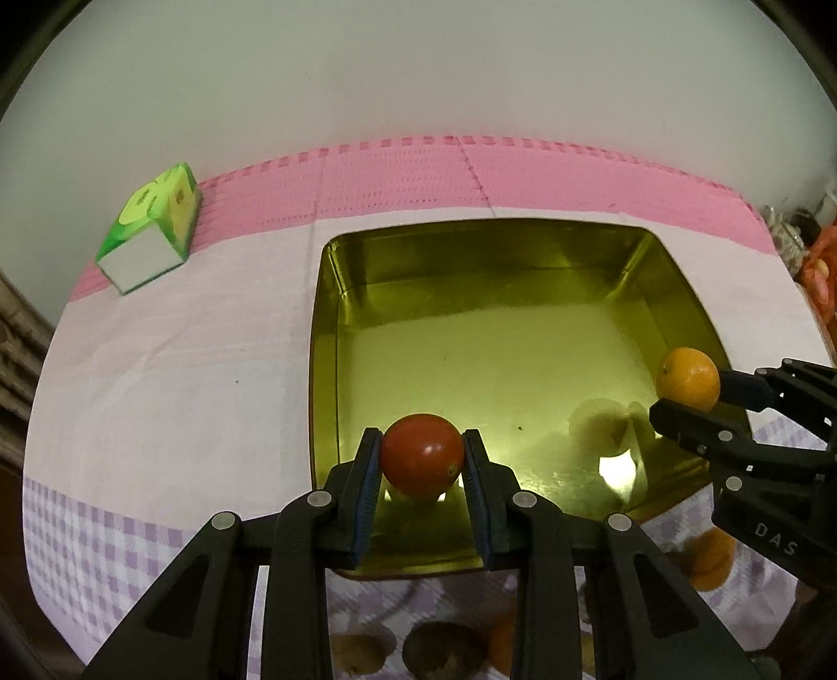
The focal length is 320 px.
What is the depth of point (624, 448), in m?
0.159
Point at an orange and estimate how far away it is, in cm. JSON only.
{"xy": [687, 377], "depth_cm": 11.3}
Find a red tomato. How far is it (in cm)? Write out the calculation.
Position in the image: (421, 454)
Edge pixels: (387, 429), (455, 481)
Apparent size = √((455 − 387)² + (481 − 429)²) = 86 px
True size ≈ 2.9 cm
Depth = focal length × true size ÷ apparent size = 320 × 2.9 ÷ 86 = 10.8 cm
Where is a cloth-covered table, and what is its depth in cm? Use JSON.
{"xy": [173, 366], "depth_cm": 19.1}
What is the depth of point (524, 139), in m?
0.338
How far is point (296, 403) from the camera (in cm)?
17.9
